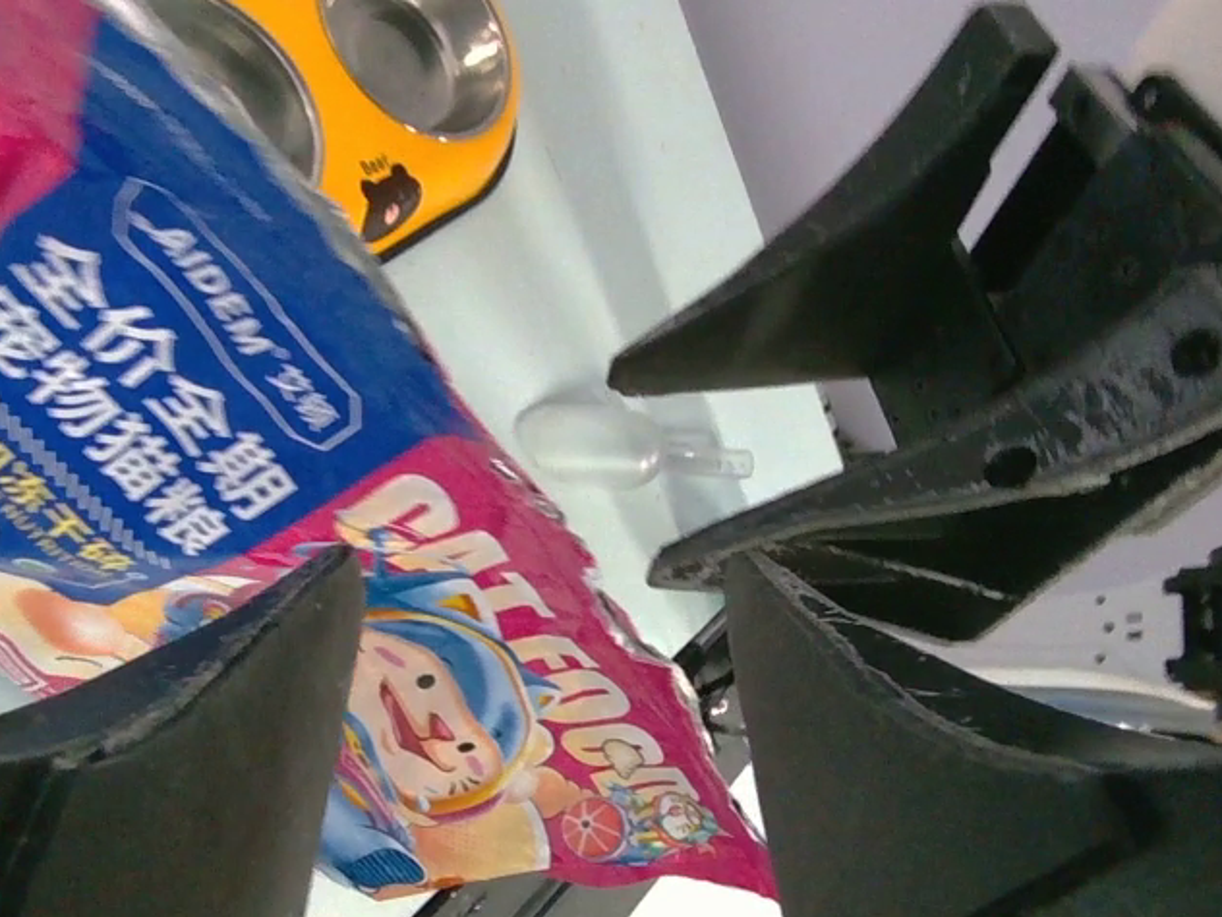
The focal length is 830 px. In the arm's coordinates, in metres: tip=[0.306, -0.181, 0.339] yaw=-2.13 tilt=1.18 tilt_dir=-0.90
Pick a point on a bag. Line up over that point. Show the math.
Bag: pixel (171, 416)
Spot straight below the gripper: (106, 594)
Error right in the image ≈ -0.037 m, after correcting for the viewing angle (in raw pixels, the point is right of the landing spot)
Error up in the image ≈ 0.040 m
Image right, in the arm's axes = (cos(yaw), sin(yaw)) = (cos(-2.13), sin(-2.13)) = (-0.531, -0.848)
Image up, in the arm's axes = (-sin(yaw), cos(yaw)) = (0.848, -0.531)
Move = error right * image right + error up * image up = -0.037 * (-0.531, -0.848) + 0.040 * (0.848, -0.531) = (0.054, 0.010) m
New position = tip + move = (0.306, -0.181) + (0.054, 0.010) = (0.360, -0.171) m
Distance to move = sqrt(0.054^2 + 0.010^2) = 0.055 m
Lined up before moving (within 0.02 m)? 0.055 >= 0.02, so no
